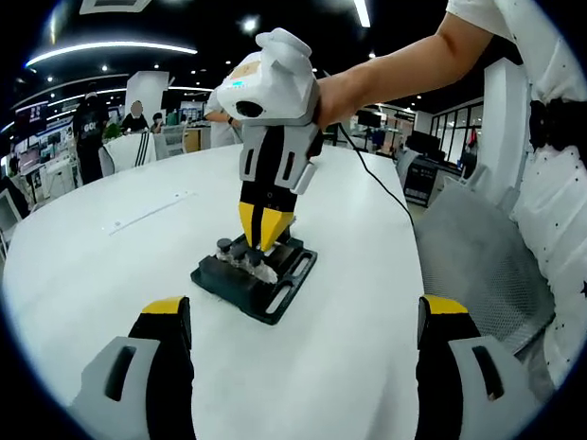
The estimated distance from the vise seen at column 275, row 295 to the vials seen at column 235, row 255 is 76 mm.
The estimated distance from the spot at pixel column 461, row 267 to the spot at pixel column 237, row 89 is 376 mm.
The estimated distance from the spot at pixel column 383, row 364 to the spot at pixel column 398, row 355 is 23 mm.
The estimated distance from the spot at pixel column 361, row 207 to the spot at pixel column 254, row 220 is 398 mm.
